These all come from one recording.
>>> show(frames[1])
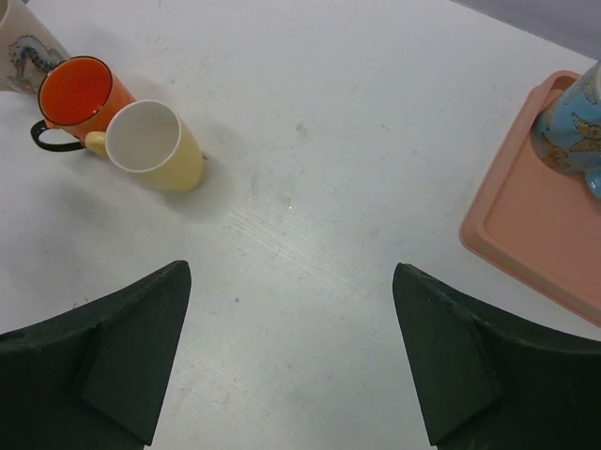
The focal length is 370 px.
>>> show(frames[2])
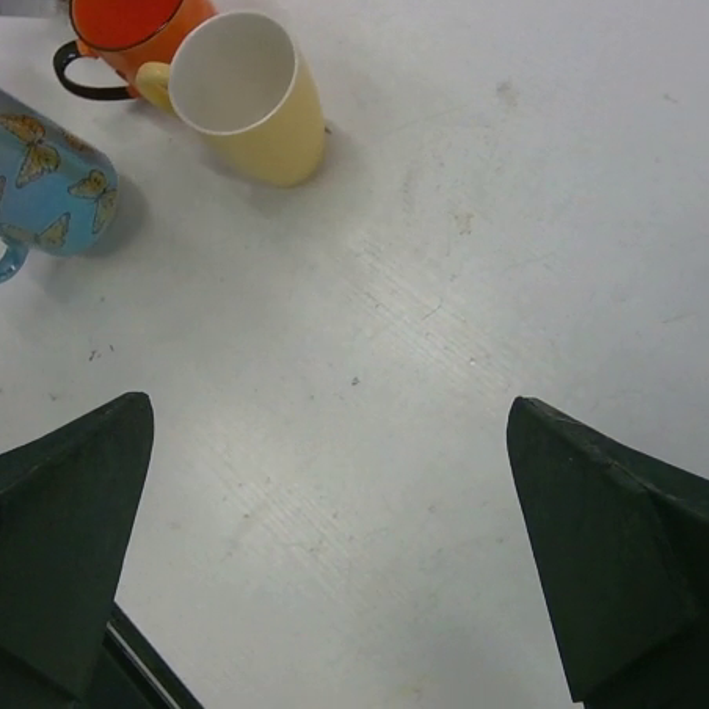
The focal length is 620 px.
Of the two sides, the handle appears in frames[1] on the left.
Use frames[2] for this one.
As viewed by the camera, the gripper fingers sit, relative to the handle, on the right.
